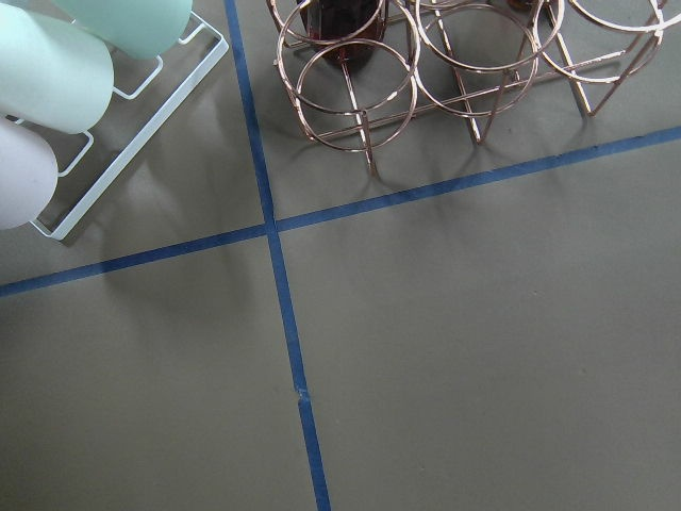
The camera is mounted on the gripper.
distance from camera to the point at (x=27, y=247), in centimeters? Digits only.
43
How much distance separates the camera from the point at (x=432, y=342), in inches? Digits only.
15
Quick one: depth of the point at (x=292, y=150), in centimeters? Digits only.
42
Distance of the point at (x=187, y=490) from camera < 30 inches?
yep
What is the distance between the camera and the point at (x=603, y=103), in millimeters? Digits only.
365
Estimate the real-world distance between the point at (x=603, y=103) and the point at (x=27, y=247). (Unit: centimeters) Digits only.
48
